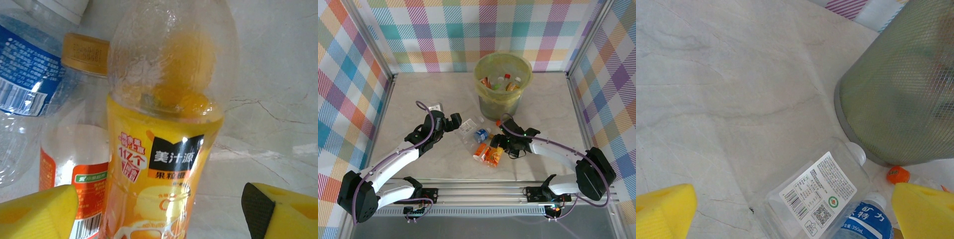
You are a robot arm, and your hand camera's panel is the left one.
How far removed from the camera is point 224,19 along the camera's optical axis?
110 millimetres

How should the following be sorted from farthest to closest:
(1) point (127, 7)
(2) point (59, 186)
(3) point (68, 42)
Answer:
(1) point (127, 7), (3) point (68, 42), (2) point (59, 186)

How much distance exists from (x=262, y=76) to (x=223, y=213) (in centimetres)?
10.5

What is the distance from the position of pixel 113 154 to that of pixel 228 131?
76 mm

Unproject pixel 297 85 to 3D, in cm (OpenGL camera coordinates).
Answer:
(7.7, 1.9, -10.6)

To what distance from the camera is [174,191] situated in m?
0.097

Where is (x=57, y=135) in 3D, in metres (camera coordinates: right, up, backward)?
(-0.065, -0.010, -0.128)

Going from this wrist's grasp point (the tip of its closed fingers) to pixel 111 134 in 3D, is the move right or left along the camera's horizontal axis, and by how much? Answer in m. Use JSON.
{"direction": "left", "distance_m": 0.024}

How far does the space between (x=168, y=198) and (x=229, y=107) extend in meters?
0.067

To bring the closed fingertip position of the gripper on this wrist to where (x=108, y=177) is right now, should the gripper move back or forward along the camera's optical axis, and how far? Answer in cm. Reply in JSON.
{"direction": "forward", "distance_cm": 2.2}

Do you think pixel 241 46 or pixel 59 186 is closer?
pixel 59 186

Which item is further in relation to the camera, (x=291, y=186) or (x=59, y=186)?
(x=291, y=186)

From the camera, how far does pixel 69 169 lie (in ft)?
0.396

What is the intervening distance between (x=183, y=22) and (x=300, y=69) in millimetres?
70

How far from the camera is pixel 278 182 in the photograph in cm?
12.7

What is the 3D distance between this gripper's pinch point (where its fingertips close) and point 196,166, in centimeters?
2.2

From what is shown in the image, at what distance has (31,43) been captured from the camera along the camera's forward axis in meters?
0.112

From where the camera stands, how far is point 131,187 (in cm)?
9.9

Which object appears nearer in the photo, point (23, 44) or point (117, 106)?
point (117, 106)

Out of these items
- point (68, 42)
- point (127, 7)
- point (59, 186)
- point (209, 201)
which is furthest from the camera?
point (209, 201)

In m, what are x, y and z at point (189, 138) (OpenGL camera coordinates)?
(0.014, -0.008, -0.082)

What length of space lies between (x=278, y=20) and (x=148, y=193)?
0.111m

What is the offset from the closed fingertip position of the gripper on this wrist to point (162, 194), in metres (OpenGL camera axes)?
(0.002, -0.002, -0.004)

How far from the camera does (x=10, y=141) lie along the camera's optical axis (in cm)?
14.2

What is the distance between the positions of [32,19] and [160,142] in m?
0.108

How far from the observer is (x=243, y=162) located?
13.2 centimetres

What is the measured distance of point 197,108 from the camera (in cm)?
8.5
